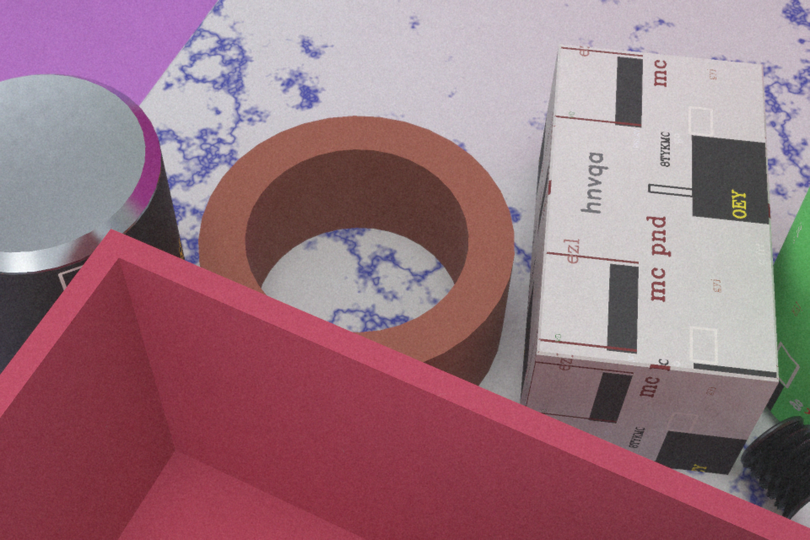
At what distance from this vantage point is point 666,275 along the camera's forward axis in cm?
40.4

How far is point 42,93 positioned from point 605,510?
20.6 cm

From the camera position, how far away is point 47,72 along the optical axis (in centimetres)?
162.6

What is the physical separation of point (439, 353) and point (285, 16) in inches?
8.33

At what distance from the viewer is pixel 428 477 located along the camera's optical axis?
1.181 feet

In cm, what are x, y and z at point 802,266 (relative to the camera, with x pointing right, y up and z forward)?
(12.4, 0.1, 39.8)

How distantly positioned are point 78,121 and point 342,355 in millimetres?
118

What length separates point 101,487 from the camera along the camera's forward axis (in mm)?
390

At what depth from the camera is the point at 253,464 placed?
414 mm

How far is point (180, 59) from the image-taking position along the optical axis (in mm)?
542

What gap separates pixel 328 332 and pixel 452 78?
0.235 metres

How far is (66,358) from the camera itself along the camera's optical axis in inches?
13.16

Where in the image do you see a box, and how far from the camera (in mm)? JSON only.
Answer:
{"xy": [653, 256], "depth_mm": 408}

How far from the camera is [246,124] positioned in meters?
0.523

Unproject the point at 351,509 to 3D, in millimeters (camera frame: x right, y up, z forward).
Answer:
(-17, -76, 406)

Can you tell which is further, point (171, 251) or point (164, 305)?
point (171, 251)

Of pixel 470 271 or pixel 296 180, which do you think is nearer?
pixel 470 271

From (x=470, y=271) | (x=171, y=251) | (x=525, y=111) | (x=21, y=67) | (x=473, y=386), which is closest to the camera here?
(x=473, y=386)
